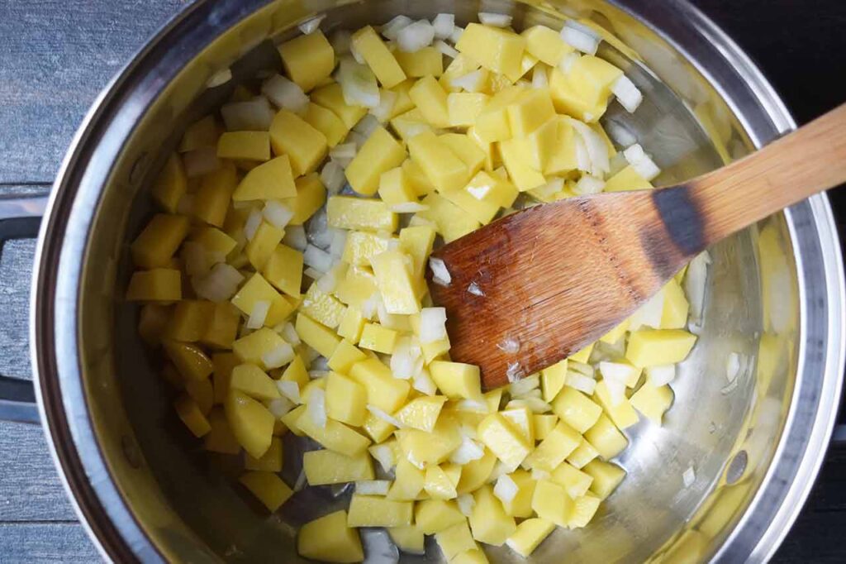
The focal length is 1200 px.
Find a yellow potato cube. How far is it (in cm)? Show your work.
Location: (360, 214)
Endpoints: (326, 207), (397, 221)
Size in the image = √((397 − 326)² + (221 − 207)²) = 72 px
True size ≈ 2.6 cm
Distance = focal length × true size ÷ size in the image = 1200 × 2.6 ÷ 72 = 43.3 cm
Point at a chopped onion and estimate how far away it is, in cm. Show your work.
Location: (248, 115)
Endpoints: (223, 117), (273, 112)
Size in the image = √((273 − 223)² + (117 − 112)²) = 50 px
True size ≈ 1.8 cm
Distance = focal length × true size ÷ size in the image = 1200 × 1.8 ÷ 50 = 43.2 cm
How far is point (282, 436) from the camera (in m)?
0.451
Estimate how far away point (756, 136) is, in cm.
38.1
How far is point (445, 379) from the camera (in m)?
0.435
